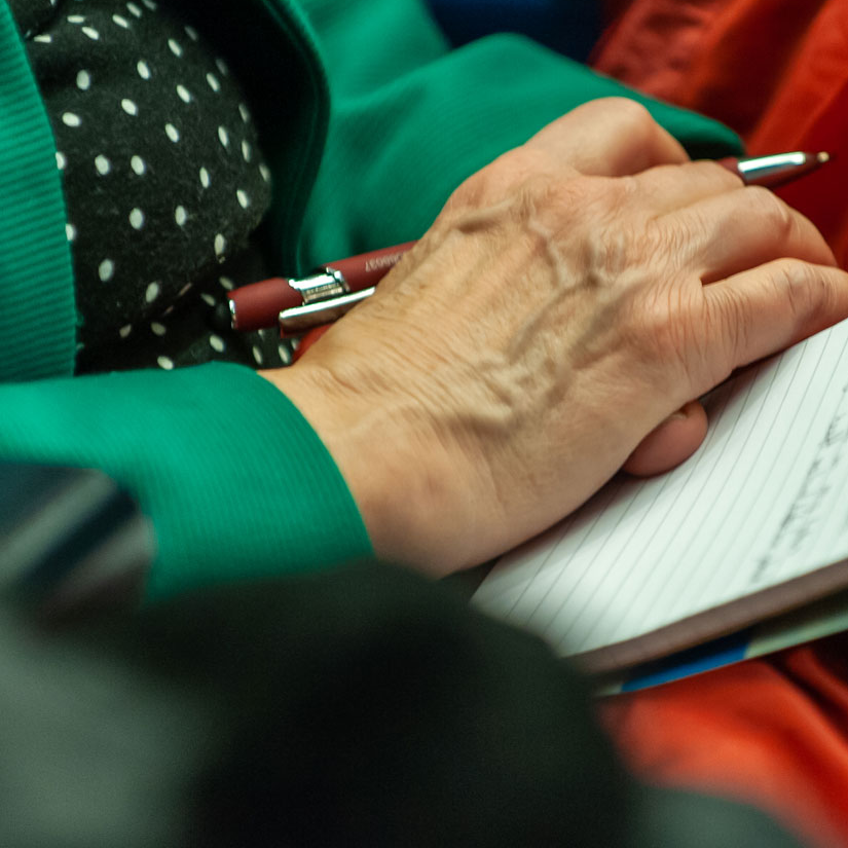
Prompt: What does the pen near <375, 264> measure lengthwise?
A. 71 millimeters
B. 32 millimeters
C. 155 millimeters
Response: C.

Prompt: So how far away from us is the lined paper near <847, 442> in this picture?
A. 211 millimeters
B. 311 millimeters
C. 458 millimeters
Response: B.

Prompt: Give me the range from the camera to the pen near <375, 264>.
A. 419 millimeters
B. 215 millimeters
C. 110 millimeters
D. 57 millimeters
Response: A.

